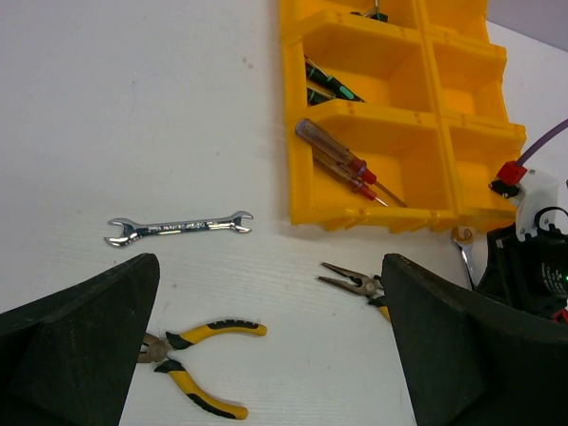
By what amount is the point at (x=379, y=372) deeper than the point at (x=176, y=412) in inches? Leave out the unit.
2.7
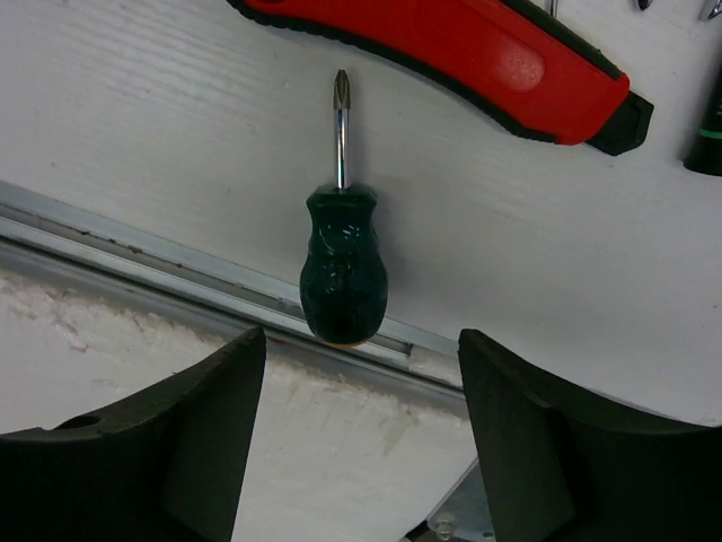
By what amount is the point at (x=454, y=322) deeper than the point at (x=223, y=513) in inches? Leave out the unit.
3.8
